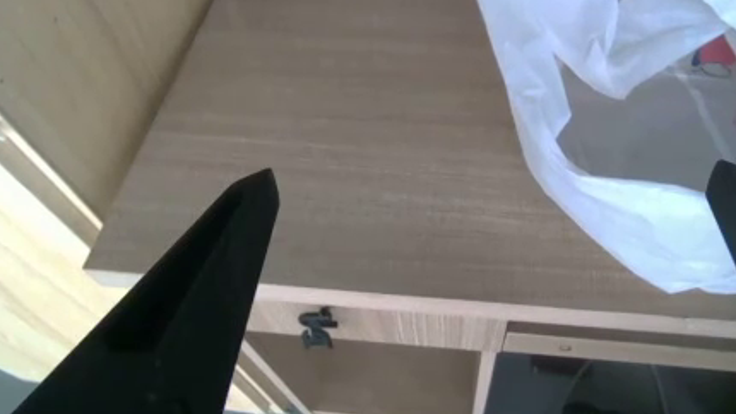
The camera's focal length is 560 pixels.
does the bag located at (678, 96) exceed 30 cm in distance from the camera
yes
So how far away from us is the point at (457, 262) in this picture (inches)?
Its depth is about 16.0 in.
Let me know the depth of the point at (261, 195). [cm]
About 12.3 cm.
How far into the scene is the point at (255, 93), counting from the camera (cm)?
52.4 cm or so.
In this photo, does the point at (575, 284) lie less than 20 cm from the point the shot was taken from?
no
